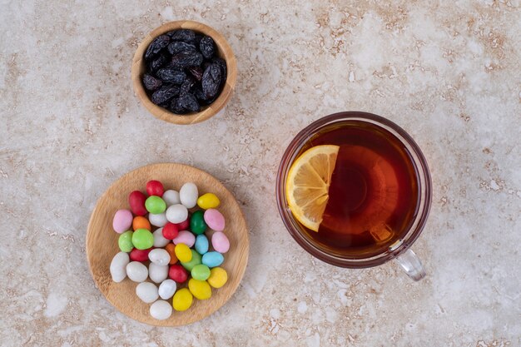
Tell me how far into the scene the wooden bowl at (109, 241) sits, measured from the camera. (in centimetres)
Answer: 55.7 centimeters.
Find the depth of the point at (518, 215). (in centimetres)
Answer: 57.2 centimeters.
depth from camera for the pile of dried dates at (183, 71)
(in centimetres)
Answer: 54.0 centimeters.
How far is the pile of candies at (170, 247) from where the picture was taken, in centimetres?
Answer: 54.7 centimeters.
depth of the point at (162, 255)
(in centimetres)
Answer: 53.9 centimeters.
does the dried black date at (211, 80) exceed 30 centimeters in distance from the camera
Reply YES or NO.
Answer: YES.
